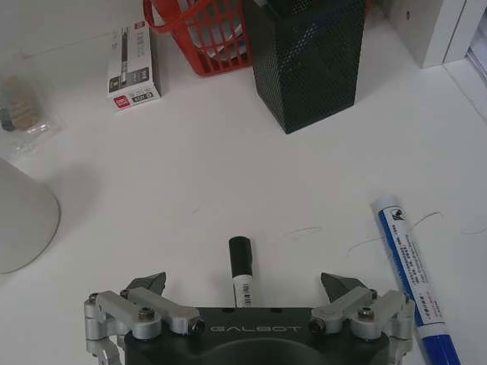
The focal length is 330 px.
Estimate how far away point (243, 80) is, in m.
0.364
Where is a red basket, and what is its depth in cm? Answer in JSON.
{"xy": [207, 28], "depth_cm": 31.8}
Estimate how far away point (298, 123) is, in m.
0.303
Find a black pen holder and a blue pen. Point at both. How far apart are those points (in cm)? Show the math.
Black pen holder: pixel (305, 42), depth ≈ 23.8 cm
Blue pen: pixel (410, 268), depth ≈ 21.1 cm
Offset across the image ≈ 17.1 cm
Depth offset = 23.8 - 21.1 = 2.7 cm
Total distance = √(offset across the image² + depth offset²) = √(17.1² + 2.7²) = 17.3 cm
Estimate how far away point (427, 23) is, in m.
0.288
